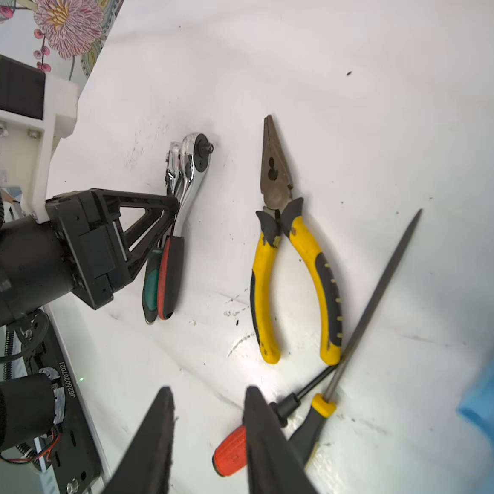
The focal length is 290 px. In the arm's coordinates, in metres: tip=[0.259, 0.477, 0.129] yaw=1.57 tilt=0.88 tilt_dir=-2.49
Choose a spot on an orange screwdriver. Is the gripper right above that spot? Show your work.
Orange screwdriver: pixel (229, 459)
Spot straight below the gripper: (306, 354)
Error right in the picture ≈ -0.051 m
Error up in the picture ≈ -0.064 m
Picture right, in the arm's axes = (cos(yaw), sin(yaw)) = (cos(1.57), sin(1.57)) = (0.001, 1.000)
Picture up, in the arm's axes = (-sin(yaw), cos(yaw)) = (-1.000, 0.001)
Move = error right × picture right + error up × picture up = -0.051 × (0.001, 1.000) + (-0.064) × (-1.000, 0.001) = (0.064, -0.051) m
New position = tip + move = (0.259, 0.477) + (0.064, -0.051) = (0.323, 0.426) m
Length of the move = √(0.064² + (-0.051)²) = 0.082 m
Lined up (within 0.02 m)? 0.082 ≥ 0.02, so no
